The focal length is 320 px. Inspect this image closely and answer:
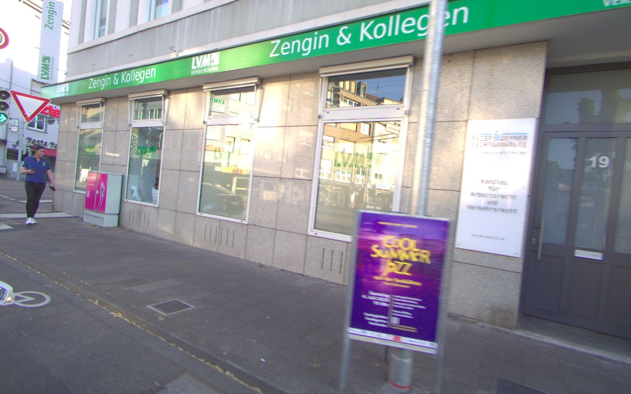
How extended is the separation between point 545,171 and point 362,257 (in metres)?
2.67

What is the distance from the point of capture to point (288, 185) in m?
5.53

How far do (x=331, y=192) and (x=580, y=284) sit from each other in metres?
3.53

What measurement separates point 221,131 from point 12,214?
668 cm

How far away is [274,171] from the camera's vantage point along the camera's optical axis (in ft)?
18.8

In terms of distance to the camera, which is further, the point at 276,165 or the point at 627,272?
the point at 276,165

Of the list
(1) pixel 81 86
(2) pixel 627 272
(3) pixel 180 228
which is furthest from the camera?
(1) pixel 81 86

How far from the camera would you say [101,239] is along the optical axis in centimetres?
664

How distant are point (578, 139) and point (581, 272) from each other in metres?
1.61

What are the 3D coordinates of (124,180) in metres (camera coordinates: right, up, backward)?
(-4.91, 0.62, -8.25)

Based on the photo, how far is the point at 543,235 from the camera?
4.13 meters

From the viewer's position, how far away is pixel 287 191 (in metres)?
5.55

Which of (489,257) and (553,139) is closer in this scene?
(489,257)

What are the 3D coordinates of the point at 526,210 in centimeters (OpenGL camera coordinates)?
(243, -5, -377)

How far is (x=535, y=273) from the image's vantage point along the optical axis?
14.0 ft

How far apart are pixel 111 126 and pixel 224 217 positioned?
486cm

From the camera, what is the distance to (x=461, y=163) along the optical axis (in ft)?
13.5

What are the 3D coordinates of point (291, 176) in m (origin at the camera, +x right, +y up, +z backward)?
(-0.44, 0.47, -5.51)

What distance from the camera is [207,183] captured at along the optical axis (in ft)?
22.7

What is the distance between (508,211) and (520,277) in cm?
74

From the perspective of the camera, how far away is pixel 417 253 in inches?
86.6

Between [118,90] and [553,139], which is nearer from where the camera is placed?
[553,139]

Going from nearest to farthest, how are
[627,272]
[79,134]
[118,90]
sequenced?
[627,272] → [118,90] → [79,134]
